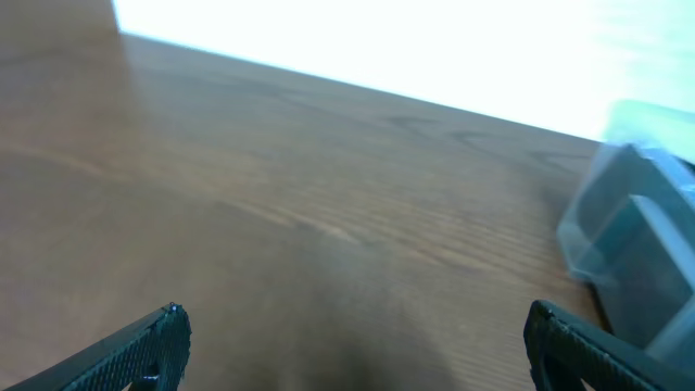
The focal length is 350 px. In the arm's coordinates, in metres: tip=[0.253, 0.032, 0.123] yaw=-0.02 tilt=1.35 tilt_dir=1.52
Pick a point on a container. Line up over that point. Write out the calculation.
Container: at (629, 217)
Spot straight below the gripper: below the image
Gap right in the image ≈ 0.211 m
Gap up in the image ≈ 0.133 m
Image right, in the arm's axes = (cos(yaw), sin(yaw)) = (cos(-0.02), sin(-0.02)) = (1.000, -0.020)
Image up, in the arm's axes = (-sin(yaw), cos(yaw)) = (0.020, 1.000)
Move = gap right · image right + gap up · image up = 0.211 · (1.000, -0.020) + 0.133 · (0.020, 1.000) = (0.214, 0.129) m
Goal = tip + move = (0.253, 0.032) + (0.214, 0.129) = (0.467, 0.161) m
Distance to move = √(0.214² + 0.129²) = 0.250 m
Lined up before the move (within 0.02 m)? 0.250 ≥ 0.02, so no
